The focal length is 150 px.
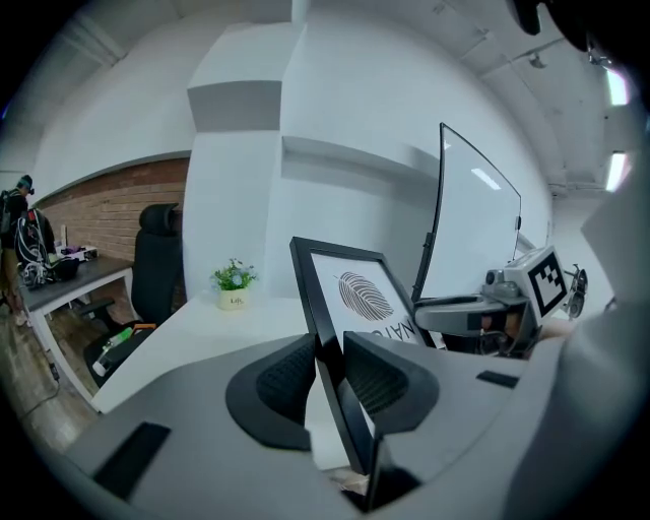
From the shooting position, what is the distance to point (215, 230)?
0.559m

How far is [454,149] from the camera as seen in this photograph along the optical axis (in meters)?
0.533

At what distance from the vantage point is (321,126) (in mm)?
558

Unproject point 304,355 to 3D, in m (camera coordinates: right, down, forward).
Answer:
(-0.015, 0.064, 0.090)

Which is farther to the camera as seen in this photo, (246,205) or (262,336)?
(246,205)

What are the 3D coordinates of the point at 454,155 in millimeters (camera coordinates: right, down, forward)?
(629, -506, 540)

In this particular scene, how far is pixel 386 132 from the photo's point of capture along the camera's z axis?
1.988ft

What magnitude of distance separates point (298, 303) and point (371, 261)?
0.531 metres

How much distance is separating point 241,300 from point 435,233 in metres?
0.852

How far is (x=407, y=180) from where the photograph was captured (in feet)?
2.737

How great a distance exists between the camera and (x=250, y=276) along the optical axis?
1.792ft

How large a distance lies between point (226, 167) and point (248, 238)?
318mm

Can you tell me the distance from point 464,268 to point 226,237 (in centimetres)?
120.0

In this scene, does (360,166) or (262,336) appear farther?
(360,166)

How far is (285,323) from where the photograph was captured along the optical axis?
49.3 centimetres

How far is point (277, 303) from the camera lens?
2.021 ft

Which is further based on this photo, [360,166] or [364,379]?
[360,166]
